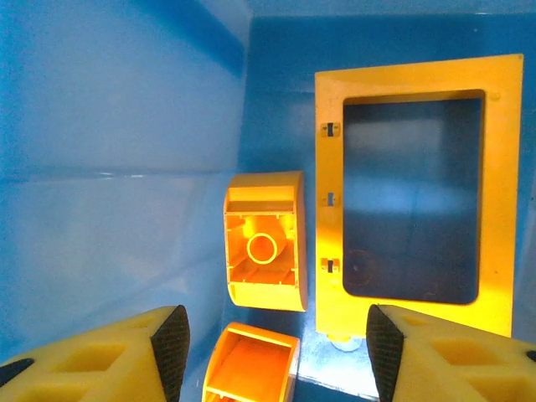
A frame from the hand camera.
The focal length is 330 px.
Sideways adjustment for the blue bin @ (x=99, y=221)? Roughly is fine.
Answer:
left 5 cm
